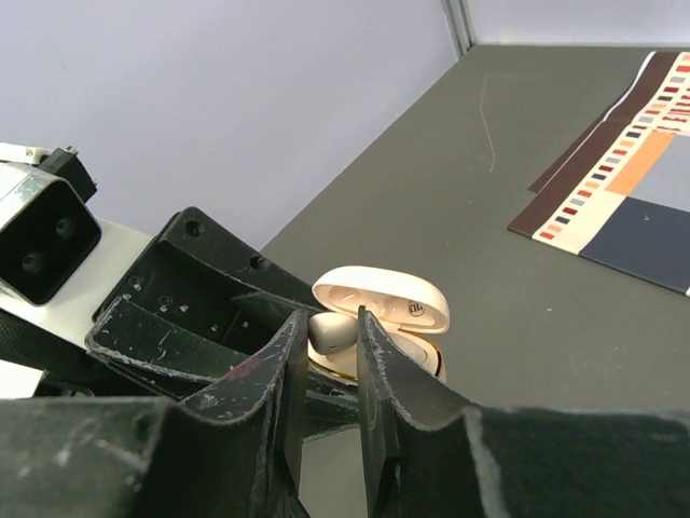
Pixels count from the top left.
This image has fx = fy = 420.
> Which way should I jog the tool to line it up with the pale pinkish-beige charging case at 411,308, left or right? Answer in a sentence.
With respect to the fingers, the pale pinkish-beige charging case at 411,308 is located on the right.
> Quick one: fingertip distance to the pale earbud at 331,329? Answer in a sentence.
From the end effector fingertips to the pale earbud at 331,329 it is 4 millimetres.
